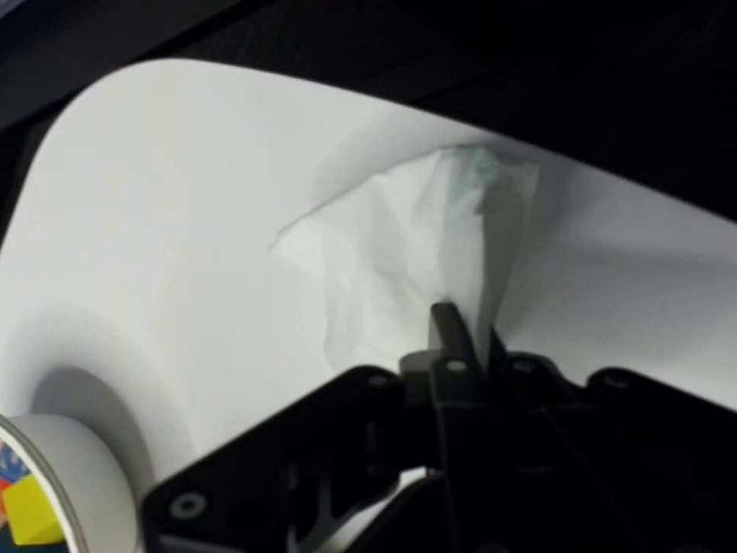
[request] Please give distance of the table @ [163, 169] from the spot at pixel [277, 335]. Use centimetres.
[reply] 10.4 cm
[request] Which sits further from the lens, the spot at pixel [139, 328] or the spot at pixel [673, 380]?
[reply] the spot at pixel [139, 328]
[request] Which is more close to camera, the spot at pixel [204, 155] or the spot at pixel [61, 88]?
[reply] the spot at pixel [204, 155]
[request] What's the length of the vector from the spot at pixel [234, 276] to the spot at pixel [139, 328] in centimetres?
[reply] 8.0 cm
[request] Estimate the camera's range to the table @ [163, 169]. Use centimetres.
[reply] 28.3 cm
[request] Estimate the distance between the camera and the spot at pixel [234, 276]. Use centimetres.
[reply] 27.3 cm
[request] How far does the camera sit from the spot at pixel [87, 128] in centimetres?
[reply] 30.6 cm
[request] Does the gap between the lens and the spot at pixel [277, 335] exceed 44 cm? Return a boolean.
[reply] false
